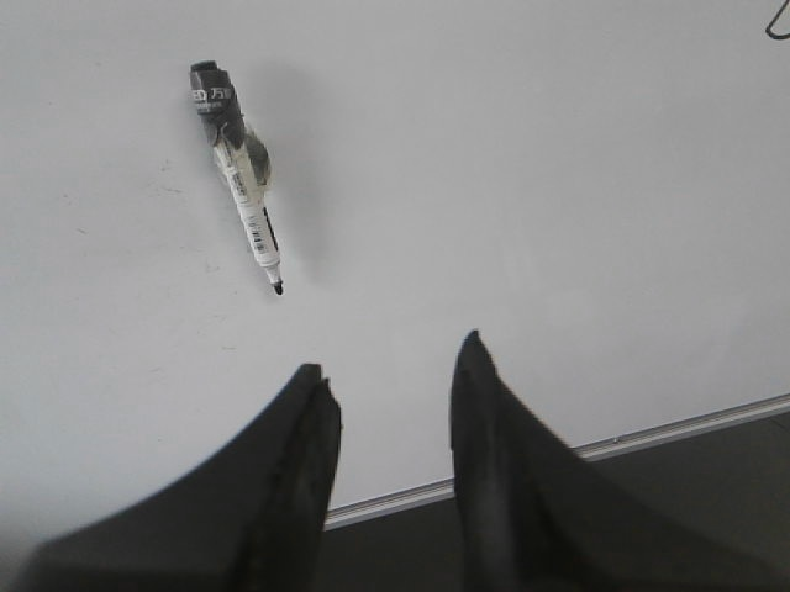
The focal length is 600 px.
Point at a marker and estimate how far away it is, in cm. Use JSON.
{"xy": [240, 153], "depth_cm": 32.2}
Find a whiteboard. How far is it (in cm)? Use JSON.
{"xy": [547, 175], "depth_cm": 38.7}
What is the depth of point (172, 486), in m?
0.08
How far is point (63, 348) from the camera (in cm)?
37.0
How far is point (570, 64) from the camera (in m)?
0.36
